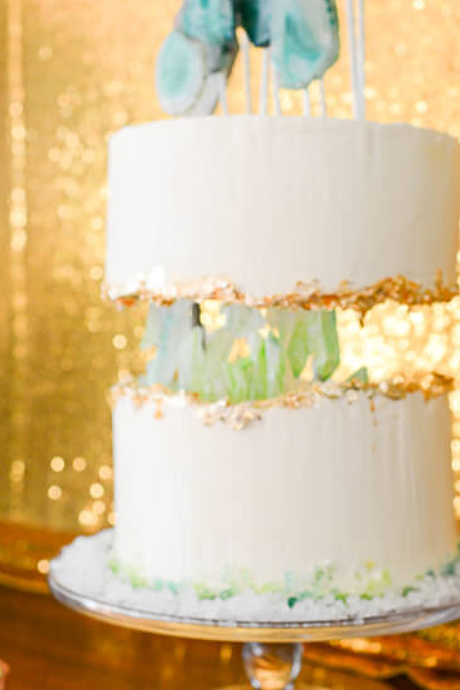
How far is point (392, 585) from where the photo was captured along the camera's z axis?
0.83 meters

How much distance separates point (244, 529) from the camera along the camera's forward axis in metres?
0.82

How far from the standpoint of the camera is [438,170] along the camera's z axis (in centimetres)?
85

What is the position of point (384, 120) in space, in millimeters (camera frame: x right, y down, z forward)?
(176, -256, 1230)

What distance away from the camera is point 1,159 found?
1614mm

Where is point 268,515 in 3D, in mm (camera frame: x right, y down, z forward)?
(29, 129, 815)

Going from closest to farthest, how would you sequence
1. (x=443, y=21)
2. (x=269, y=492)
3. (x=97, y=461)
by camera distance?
1. (x=269, y=492)
2. (x=443, y=21)
3. (x=97, y=461)

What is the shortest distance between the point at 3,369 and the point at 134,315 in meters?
0.28

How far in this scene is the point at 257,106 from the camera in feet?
4.47

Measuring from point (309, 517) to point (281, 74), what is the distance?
346 mm

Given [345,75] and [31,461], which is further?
[31,461]

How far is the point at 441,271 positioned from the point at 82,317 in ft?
2.50

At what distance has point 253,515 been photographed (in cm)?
82

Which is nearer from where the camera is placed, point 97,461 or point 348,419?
point 348,419

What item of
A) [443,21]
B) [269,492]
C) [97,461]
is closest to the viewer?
[269,492]

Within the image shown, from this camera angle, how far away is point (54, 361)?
156cm

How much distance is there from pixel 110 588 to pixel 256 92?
2.32ft

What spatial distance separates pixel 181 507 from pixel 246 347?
14 cm

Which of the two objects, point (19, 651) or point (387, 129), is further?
point (19, 651)

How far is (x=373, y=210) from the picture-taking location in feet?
2.66

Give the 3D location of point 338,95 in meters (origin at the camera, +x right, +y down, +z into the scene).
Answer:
(0.13, -0.29, 1.26)

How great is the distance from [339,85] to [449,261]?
458 millimetres

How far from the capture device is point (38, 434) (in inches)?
62.1
